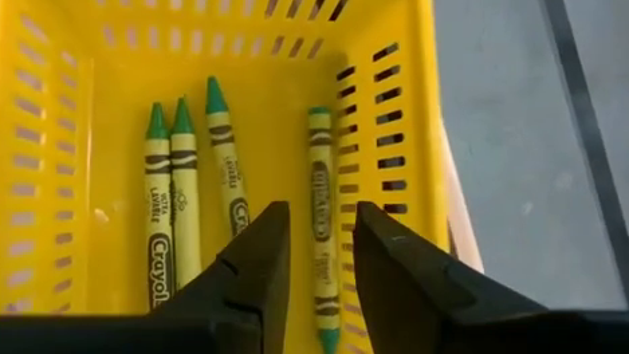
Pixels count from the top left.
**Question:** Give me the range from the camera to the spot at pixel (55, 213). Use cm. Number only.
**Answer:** 12.0

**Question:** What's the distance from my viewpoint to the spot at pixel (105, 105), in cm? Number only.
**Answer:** 14.3

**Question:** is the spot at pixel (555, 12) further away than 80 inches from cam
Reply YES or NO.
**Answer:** NO

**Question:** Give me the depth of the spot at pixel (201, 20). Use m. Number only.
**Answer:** 0.133

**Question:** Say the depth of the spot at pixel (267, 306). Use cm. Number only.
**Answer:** 6.2

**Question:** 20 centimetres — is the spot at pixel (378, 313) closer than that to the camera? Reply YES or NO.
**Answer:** YES

